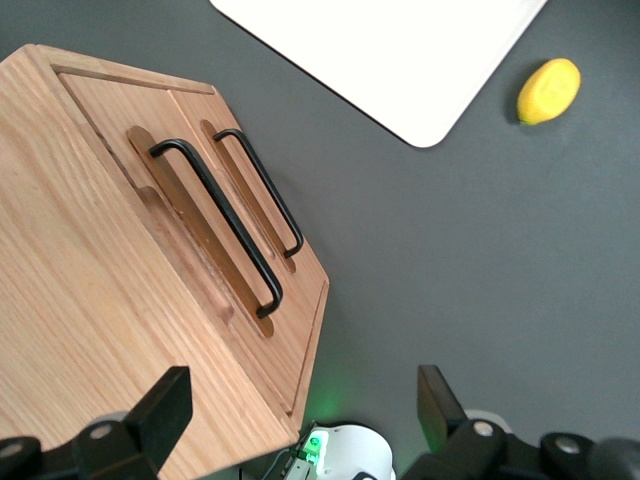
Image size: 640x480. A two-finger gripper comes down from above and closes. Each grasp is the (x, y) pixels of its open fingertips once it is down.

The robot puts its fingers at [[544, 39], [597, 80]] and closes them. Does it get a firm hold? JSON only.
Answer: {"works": false, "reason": "slips"}

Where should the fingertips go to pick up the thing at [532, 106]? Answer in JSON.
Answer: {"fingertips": [[540, 57], [543, 124]]}

